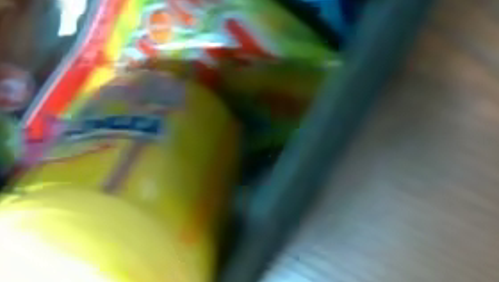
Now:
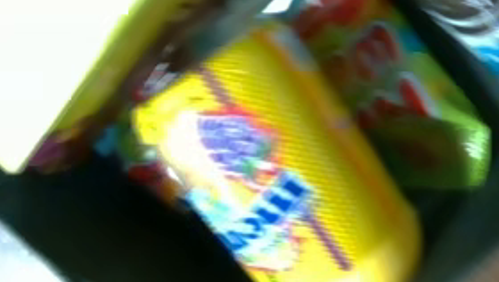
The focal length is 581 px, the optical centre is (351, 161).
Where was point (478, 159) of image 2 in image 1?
hidden
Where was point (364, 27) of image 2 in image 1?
out of view
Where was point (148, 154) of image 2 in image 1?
[18, 154]
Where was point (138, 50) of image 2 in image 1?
out of view
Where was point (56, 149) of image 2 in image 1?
out of view
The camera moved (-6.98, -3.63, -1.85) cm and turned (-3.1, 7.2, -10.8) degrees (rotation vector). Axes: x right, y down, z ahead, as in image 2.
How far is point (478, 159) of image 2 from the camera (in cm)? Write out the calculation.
Same point in image 1: hidden, so can't triangulate
Depth by eye ≈ 20.8 cm
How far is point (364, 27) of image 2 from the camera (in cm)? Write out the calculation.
Same point in image 1: out of view, so can't triangulate
Depth by eye ≈ 19.4 cm
